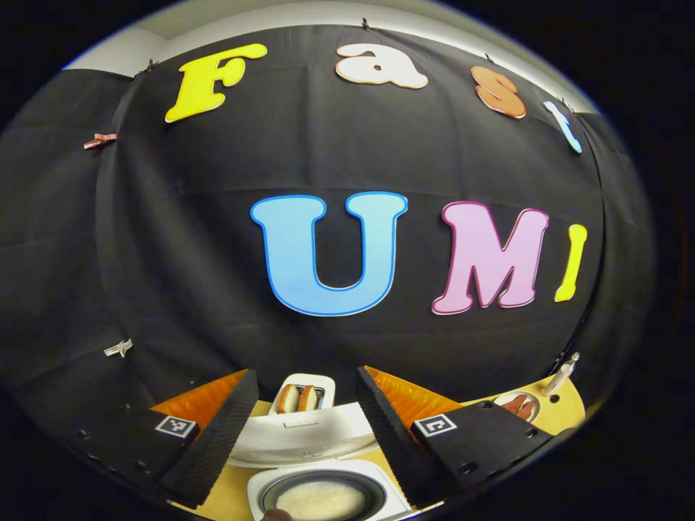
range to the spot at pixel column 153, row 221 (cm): 42.1
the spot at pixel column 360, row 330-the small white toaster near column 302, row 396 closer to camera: small white toaster near column 302, row 396
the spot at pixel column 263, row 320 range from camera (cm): 52.4
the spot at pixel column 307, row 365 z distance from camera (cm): 55.2
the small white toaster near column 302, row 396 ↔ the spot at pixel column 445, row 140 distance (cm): 72.3
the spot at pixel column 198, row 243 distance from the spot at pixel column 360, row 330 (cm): 46.2
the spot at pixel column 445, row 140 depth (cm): 44.2
